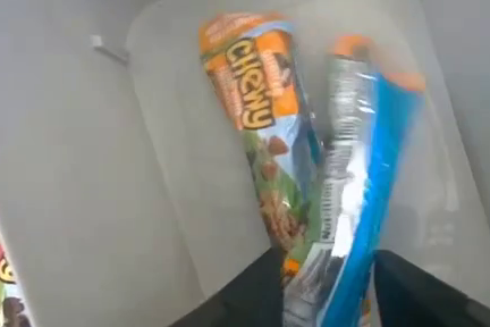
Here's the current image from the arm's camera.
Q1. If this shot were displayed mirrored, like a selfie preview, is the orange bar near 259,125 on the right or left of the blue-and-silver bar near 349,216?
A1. Right

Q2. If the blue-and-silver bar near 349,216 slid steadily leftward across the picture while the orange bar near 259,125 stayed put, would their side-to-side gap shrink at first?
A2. Yes

